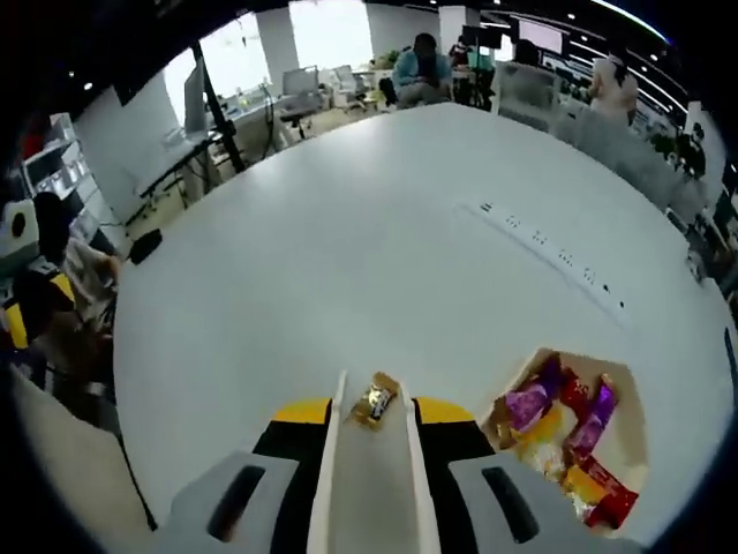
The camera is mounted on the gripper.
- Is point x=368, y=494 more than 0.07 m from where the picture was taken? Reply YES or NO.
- YES
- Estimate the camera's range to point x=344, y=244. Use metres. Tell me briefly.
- 0.279 m.
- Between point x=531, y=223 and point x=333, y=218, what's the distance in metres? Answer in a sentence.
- That's roughly 0.268 m.
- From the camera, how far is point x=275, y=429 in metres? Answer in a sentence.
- The depth is 0.069 m.
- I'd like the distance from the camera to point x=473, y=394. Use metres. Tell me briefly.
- Somewhere near 0.166 m.
